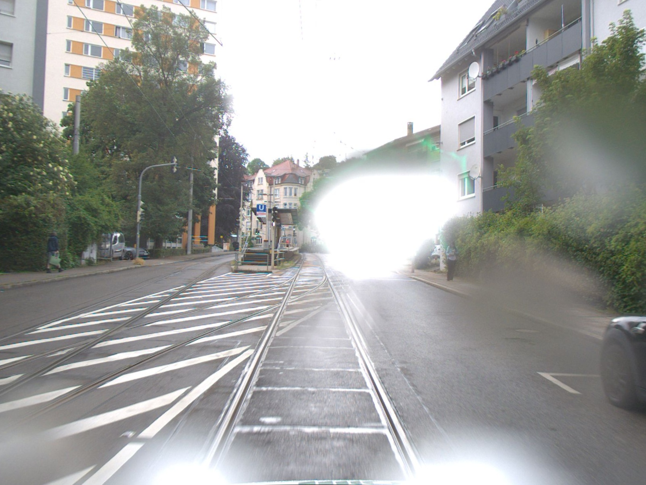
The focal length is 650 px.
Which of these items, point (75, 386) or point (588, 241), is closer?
point (75, 386)

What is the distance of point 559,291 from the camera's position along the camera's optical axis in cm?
1839

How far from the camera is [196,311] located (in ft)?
47.5

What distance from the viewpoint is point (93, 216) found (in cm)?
3300

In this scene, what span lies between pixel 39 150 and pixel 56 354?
24.5 m

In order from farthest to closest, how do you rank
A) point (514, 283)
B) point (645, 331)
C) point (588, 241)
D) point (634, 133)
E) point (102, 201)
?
point (102, 201), point (514, 283), point (634, 133), point (588, 241), point (645, 331)

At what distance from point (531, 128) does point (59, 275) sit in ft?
62.3

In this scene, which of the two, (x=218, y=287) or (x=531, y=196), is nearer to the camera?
(x=218, y=287)

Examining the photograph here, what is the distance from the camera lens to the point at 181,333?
1087 centimetres

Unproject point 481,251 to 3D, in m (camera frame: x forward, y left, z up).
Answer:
(25.72, -6.24, -0.32)

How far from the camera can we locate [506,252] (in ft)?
71.9

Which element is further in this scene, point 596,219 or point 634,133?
point 634,133

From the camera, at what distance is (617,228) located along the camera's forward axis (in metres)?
14.8

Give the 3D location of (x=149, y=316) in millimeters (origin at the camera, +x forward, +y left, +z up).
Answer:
(13028, 3471, -1416)

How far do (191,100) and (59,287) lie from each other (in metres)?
33.5

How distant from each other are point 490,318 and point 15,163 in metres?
24.7

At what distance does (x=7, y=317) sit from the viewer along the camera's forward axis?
1265 cm

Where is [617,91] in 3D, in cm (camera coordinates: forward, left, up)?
(2075, -933, 456)

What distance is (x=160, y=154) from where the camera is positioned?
168ft

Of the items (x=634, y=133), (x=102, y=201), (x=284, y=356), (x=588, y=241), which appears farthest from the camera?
(x=102, y=201)

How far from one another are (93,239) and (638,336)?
31683 mm

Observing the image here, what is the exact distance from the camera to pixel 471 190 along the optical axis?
3892cm

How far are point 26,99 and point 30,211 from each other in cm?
743
